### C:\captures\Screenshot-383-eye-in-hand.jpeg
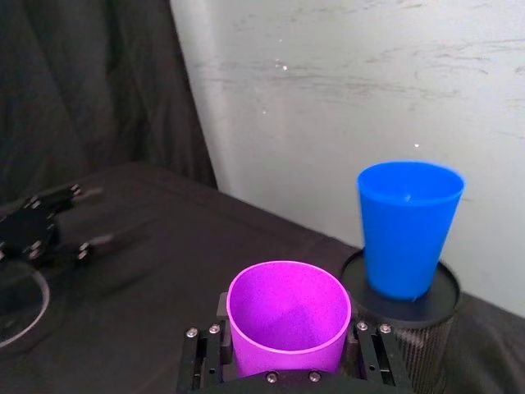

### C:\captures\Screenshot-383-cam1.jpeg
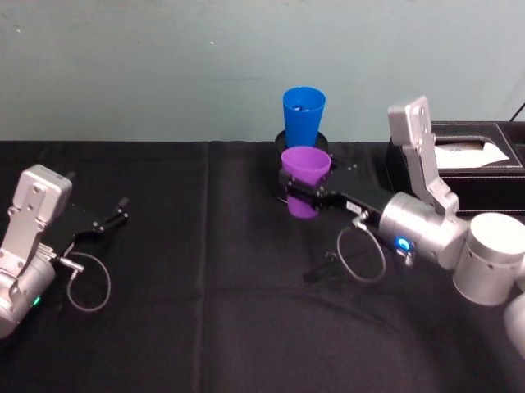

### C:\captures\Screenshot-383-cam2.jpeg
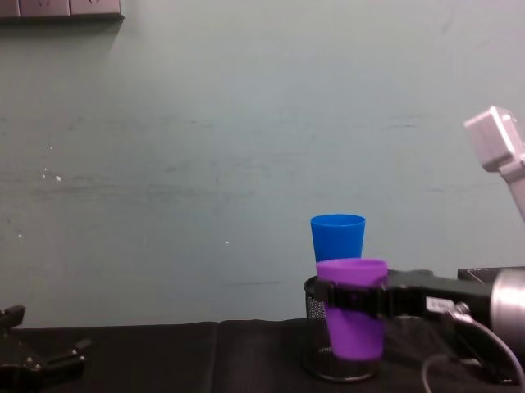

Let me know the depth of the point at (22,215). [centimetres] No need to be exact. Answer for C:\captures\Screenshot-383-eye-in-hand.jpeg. 34 centimeters, roughly.
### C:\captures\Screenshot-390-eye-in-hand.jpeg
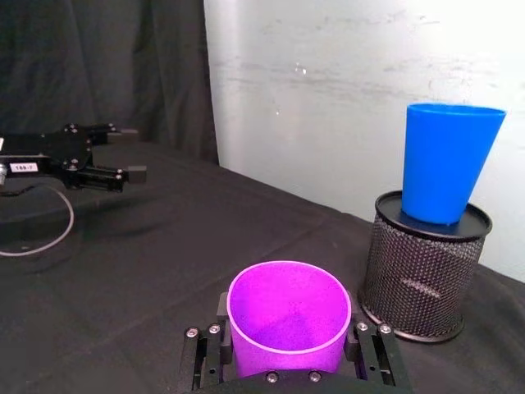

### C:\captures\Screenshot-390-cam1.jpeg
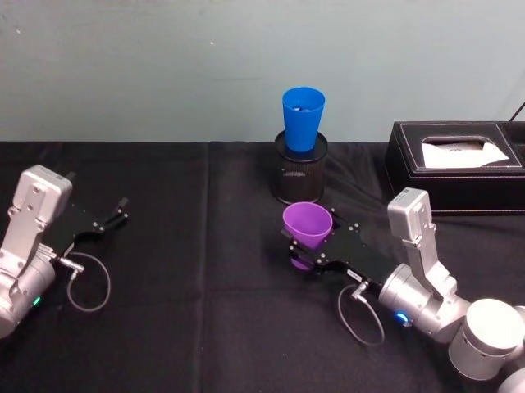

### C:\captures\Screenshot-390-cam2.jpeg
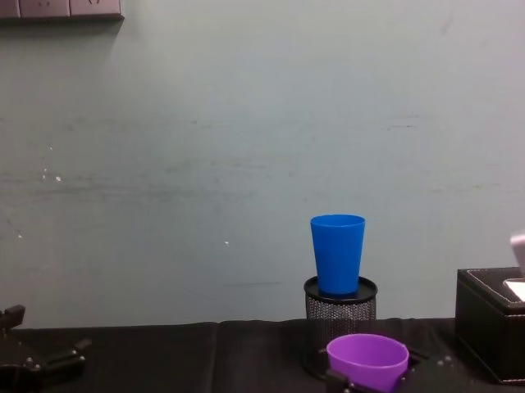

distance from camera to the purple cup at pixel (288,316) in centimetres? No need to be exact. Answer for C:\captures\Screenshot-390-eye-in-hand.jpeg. The purple cup at pixel (288,316) sits about 16 centimeters away.
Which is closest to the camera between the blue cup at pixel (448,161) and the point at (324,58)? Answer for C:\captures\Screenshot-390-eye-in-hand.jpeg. Pretty sure it's the blue cup at pixel (448,161).
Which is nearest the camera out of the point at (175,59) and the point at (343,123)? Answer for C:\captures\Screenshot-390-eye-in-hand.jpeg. The point at (343,123), by the look of it.
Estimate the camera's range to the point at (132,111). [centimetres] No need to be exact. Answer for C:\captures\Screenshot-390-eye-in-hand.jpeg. Depth: 85 centimeters.
